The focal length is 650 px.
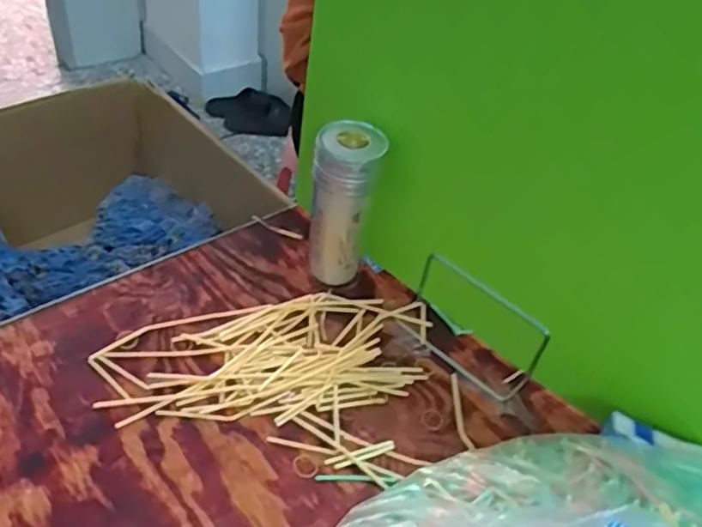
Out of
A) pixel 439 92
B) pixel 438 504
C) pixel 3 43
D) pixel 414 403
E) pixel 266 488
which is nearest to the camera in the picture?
pixel 438 504

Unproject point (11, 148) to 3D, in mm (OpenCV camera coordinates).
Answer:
(-589, -199, 1123)

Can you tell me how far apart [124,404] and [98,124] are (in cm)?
71.8

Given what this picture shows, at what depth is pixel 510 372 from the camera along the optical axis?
68.2 cm

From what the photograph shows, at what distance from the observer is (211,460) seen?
22.56 inches

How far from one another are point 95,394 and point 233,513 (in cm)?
17.9

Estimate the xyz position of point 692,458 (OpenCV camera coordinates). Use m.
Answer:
(0.287, 0.164, 0.544)

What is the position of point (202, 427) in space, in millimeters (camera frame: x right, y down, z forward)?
(-137, 151, 595)

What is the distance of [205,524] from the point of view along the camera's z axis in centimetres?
53.3

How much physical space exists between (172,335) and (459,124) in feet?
1.498

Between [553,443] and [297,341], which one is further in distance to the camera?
[297,341]

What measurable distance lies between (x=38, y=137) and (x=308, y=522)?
894 mm

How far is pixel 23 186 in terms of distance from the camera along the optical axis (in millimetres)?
1187

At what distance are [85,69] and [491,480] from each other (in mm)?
2064

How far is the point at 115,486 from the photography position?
551 millimetres

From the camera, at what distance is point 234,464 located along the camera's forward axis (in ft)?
1.872

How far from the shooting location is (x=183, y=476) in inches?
22.15

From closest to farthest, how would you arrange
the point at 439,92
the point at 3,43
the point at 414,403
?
the point at 414,403 < the point at 439,92 < the point at 3,43

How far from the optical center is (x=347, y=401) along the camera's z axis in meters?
0.625

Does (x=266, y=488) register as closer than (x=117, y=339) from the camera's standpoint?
Yes

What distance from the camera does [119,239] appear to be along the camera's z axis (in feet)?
3.789

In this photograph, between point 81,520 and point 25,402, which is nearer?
point 81,520

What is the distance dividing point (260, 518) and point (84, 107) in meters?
0.854
